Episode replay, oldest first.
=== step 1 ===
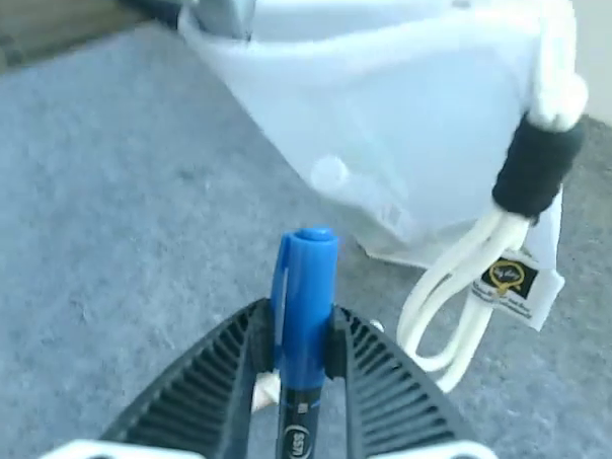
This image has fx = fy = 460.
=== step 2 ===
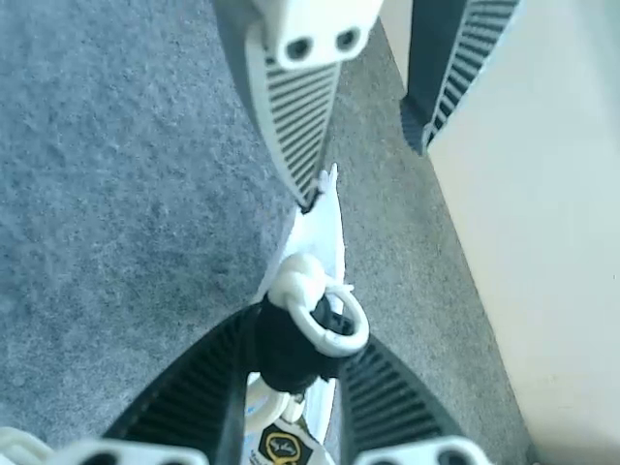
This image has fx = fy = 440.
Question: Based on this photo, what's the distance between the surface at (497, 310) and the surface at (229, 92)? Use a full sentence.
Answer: The distance separating the surface at (497, 310) and the surface at (229, 92) is roughly 42.9 centimetres.

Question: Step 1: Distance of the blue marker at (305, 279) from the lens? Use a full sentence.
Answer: The camera sees the blue marker at (305, 279) at a depth of 11.6 centimetres.

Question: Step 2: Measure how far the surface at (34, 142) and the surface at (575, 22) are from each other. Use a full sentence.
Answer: The surface at (34, 142) and the surface at (575, 22) are 49.3 centimetres apart.

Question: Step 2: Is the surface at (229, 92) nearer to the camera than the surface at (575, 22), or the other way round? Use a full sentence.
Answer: Of the surface at (229, 92) and the surface at (575, 22), the one nearer the lens is the surface at (229, 92).

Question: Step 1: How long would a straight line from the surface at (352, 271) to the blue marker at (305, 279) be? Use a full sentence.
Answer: The direct distance between the surface at (352, 271) and the blue marker at (305, 279) works out to 20.7 centimetres.

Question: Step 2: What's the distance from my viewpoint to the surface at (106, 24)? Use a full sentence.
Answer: Along the camera's viewing axis, the surface at (106, 24) is 30.4 centimetres out.

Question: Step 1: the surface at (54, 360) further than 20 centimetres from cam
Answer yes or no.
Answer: Yes

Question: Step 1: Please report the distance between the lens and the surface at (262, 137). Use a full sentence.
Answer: From the lens, the surface at (262, 137) is about 43.2 centimetres away.

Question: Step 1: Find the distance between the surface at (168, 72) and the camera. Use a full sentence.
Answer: Along the camera's viewing axis, the surface at (168, 72) is 51.6 centimetres out.

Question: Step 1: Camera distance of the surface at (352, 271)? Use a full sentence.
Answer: From the lens, the surface at (352, 271) is about 31.9 centimetres away.

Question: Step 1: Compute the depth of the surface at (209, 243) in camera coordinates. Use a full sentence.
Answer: The estimated depth of the surface at (209, 243) from the camera is 34.5 centimetres.

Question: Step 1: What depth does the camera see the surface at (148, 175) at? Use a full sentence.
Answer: By my estimate, the surface at (148, 175) is 40.1 centimetres from the camera.

